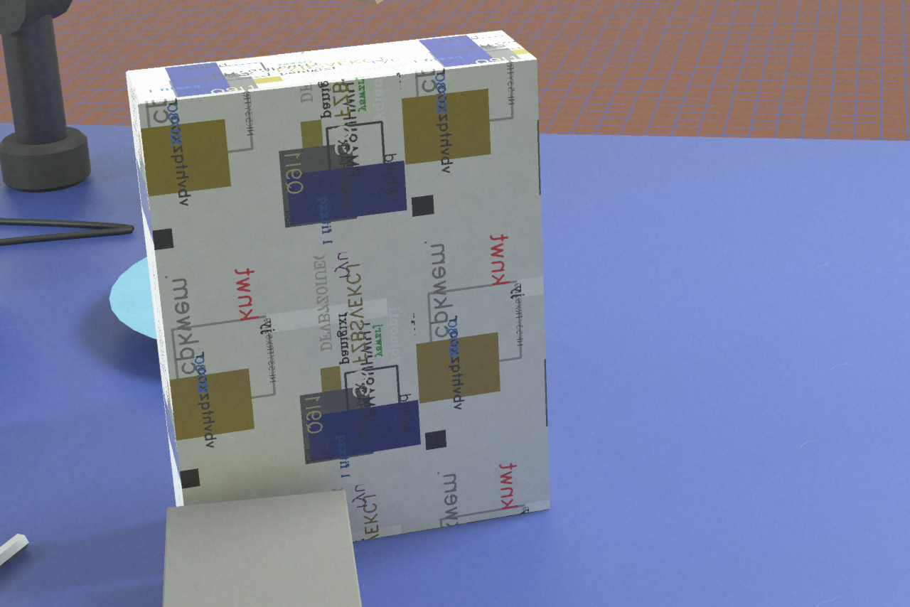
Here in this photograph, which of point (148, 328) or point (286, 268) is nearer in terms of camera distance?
point (286, 268)

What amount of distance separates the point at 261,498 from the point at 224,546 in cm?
4.6

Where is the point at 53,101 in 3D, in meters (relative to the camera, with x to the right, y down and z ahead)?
(-0.307, -0.154, 1.413)

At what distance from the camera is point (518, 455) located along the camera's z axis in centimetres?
90.3

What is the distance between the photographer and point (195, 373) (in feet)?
2.77

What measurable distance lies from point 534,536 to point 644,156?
1.953 ft

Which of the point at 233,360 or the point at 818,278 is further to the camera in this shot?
the point at 818,278

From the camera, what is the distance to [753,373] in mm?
1057

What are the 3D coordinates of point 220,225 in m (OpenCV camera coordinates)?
(-0.104, -0.035, 0.822)

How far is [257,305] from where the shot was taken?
2.755 ft

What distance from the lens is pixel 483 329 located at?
873 mm

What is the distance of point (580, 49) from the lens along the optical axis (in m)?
4.64

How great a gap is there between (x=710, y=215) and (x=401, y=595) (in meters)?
0.54

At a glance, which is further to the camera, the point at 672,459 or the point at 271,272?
the point at 672,459

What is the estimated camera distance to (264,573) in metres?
0.80

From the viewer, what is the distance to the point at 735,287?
1.18m

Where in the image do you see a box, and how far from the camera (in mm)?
(351, 277), 847 mm

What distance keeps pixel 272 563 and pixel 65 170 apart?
687 mm
